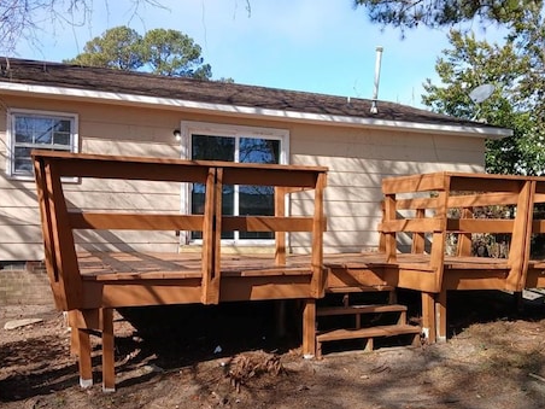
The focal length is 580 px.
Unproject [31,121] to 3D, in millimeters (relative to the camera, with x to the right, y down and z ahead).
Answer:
(-3091, -1065, 7637)

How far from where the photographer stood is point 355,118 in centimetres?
868

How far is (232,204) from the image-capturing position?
8281mm

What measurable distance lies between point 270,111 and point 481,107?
40.0 ft

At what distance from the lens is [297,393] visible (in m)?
4.27

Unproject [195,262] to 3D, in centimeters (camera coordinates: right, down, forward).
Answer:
(-78, 59, 592)

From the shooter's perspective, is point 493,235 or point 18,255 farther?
point 493,235

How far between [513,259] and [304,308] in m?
2.16

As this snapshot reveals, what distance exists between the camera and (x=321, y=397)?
13.8 feet

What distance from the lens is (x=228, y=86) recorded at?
408 inches

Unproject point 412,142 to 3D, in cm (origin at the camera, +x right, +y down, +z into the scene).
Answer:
(231, -101, 947)

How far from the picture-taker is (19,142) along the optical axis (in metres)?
7.59

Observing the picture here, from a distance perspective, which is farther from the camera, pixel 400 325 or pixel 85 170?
pixel 400 325

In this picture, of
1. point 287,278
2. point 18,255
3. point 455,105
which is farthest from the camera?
point 455,105

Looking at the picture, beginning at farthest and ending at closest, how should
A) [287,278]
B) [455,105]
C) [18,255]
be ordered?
[455,105]
[18,255]
[287,278]

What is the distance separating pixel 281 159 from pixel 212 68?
1391 inches

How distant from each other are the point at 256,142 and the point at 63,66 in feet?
11.0

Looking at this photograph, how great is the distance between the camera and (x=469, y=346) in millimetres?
5361

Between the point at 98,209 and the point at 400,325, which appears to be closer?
the point at 400,325

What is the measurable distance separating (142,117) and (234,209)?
5.81 feet

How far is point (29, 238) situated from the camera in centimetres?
761

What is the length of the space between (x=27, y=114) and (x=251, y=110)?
9.47 feet

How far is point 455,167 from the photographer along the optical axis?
977 cm
